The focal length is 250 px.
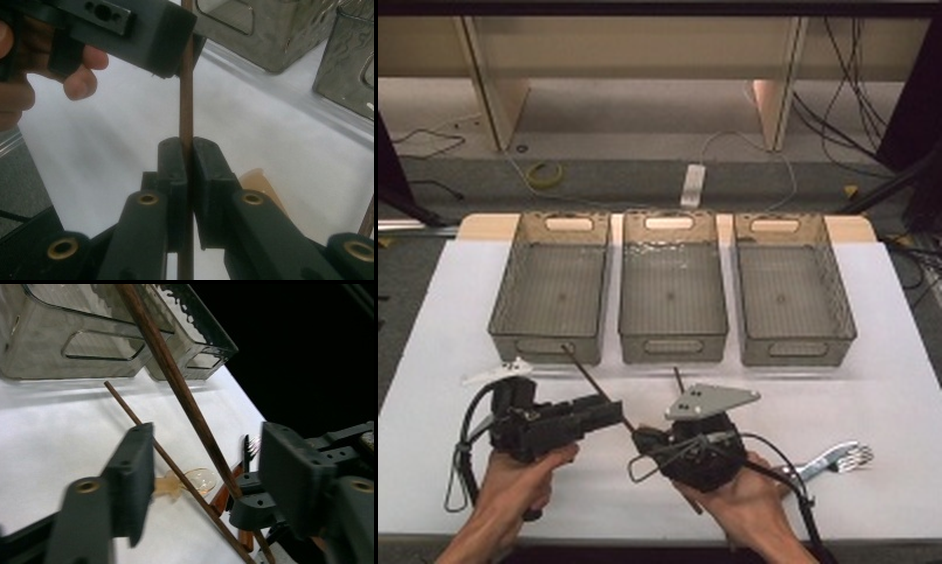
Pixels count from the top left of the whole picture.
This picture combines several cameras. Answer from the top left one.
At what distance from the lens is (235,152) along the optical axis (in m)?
0.219

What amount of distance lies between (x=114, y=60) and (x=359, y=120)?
26.8 cm

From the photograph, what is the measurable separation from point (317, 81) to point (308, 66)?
39 millimetres

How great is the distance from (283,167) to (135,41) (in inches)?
6.31

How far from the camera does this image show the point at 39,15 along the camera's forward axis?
0.086 meters

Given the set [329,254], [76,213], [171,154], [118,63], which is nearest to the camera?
[329,254]

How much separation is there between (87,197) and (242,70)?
0.199 m

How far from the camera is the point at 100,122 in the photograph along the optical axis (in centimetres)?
25.7

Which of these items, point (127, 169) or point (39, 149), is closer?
point (127, 169)

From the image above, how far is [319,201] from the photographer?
0.615ft

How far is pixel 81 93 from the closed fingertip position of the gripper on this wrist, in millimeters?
80

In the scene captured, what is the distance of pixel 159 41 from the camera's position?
0.286 feet

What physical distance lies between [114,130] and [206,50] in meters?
0.145

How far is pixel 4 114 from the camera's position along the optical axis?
14.5 cm

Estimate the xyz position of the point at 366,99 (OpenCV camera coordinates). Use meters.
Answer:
(0.138, -0.031, 0.209)

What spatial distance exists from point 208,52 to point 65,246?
0.285m

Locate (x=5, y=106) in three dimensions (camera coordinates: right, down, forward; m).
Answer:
(-0.107, -0.020, 0.140)

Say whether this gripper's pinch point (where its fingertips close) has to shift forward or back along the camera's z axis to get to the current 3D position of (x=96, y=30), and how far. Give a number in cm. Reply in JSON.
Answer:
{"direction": "back", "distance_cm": 2.4}

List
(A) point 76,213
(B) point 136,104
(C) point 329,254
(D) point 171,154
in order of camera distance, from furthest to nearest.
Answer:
(B) point 136,104, (A) point 76,213, (D) point 171,154, (C) point 329,254

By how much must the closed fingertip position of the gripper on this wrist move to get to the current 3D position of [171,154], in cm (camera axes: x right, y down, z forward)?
(-0.3, -0.2, -3.3)

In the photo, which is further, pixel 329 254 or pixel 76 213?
pixel 76 213

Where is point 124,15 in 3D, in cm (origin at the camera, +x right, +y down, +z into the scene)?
(-2.1, -4.2, 8.4)

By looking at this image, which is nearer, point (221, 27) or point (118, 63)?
point (221, 27)

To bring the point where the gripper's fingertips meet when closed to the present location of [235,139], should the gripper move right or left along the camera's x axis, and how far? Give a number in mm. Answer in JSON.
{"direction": "right", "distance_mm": 43}

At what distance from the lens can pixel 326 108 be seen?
0.234 metres

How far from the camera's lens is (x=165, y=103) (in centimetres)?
26.2

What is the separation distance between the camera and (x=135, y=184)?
211 millimetres
